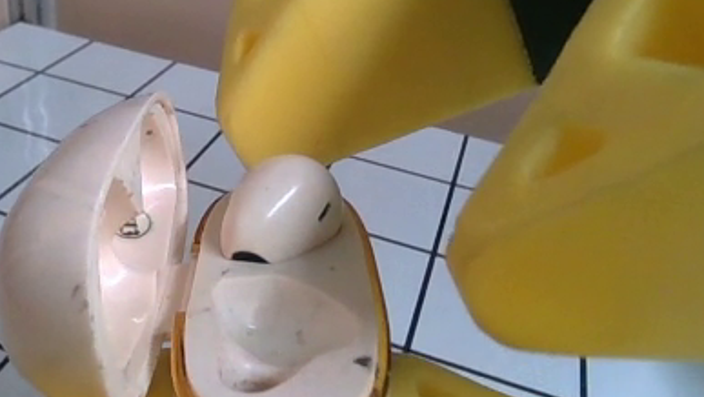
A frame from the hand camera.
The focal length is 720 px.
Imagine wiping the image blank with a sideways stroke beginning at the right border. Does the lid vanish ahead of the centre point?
No.

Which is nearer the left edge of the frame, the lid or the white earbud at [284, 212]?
The lid.

